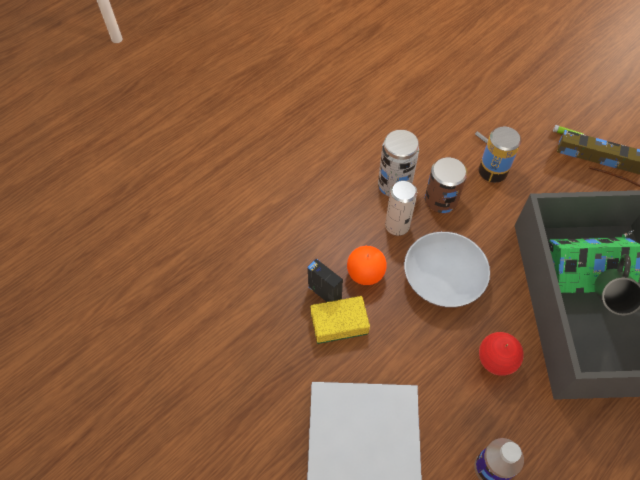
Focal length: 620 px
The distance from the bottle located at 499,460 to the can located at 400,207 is 0.50 m.
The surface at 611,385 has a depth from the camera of 1.08 m.
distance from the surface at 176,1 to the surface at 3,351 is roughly 1.04 m
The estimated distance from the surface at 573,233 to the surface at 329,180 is 0.54 m.
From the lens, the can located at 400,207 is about 1.23 m away.
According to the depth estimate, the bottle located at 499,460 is 0.98 m from the camera.
